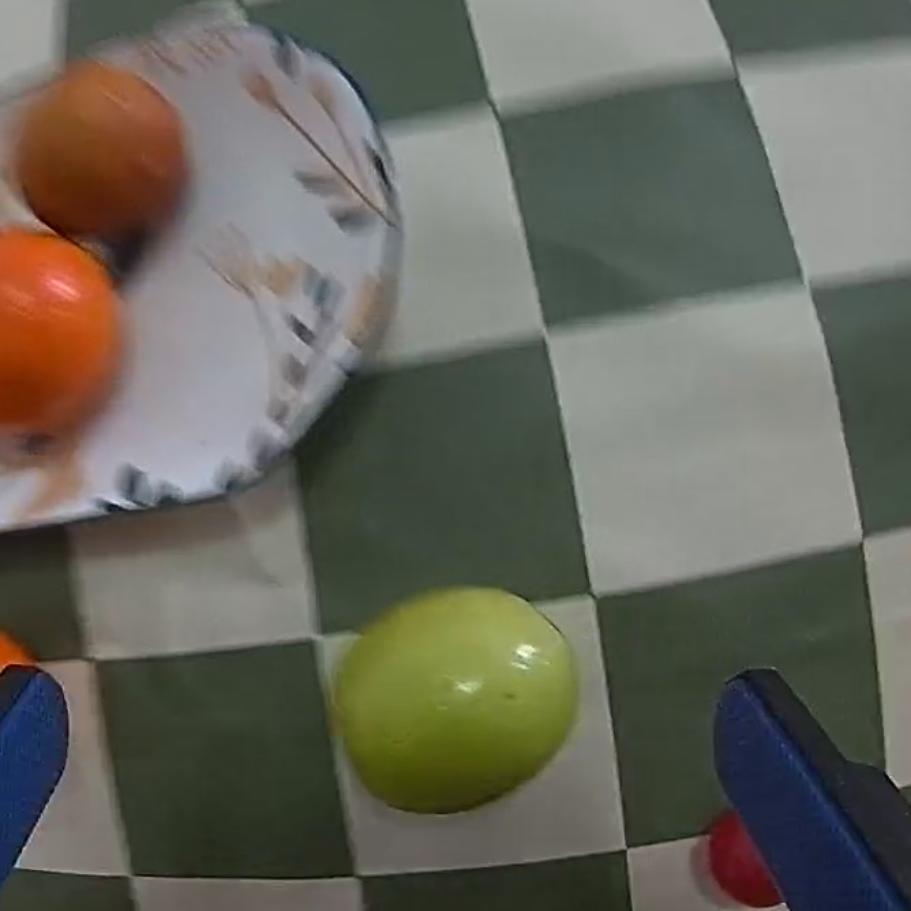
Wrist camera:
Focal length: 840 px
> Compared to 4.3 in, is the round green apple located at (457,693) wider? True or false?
false
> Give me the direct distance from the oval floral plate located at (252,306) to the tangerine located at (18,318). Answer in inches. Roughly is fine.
3 in or so.
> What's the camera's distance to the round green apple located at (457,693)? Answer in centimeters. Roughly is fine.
Approximately 18 cm.
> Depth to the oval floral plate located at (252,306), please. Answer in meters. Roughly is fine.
Close to 0.25 m.
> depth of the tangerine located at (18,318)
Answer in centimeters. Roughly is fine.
That's 21 cm.
